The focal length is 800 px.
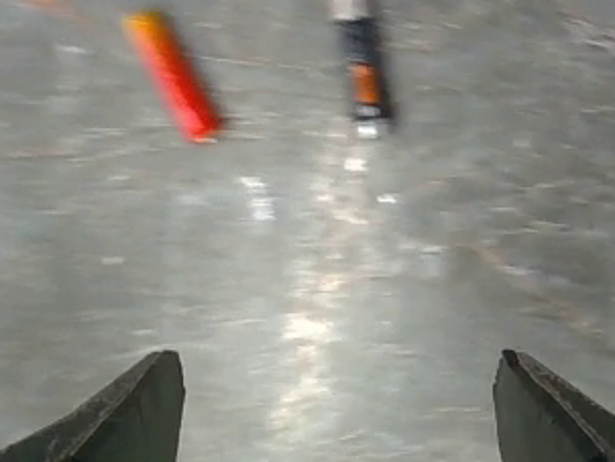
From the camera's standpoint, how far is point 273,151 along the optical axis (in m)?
0.243

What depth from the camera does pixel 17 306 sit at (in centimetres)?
28.5

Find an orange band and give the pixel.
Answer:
(365, 82)

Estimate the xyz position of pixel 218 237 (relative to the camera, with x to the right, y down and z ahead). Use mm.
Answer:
(-28, 2, 253)

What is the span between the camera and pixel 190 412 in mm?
264

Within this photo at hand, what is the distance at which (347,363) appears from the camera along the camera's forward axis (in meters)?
0.242

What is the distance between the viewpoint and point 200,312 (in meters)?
0.258

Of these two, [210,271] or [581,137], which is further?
[210,271]

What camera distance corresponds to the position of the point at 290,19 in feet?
0.777

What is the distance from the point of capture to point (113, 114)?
0.263 meters

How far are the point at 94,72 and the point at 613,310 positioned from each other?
0.176 meters

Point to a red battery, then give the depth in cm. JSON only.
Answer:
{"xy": [172, 76], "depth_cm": 24.3}

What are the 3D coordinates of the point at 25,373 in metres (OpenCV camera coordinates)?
(-0.101, 0.051, 0.288)

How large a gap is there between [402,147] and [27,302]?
0.146 meters

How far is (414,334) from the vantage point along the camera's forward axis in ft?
0.765

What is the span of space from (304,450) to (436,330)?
0.060m

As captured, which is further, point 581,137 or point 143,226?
point 143,226

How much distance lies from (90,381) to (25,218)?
0.061 m

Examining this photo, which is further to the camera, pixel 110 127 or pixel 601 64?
pixel 110 127
